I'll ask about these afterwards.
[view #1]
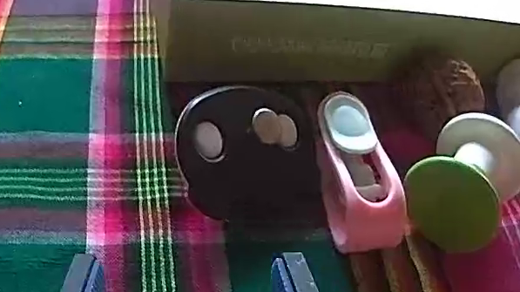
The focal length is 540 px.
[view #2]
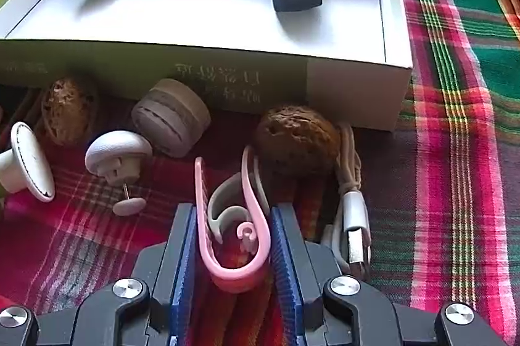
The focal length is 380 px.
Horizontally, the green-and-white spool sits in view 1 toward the right.
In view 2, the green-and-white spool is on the left.
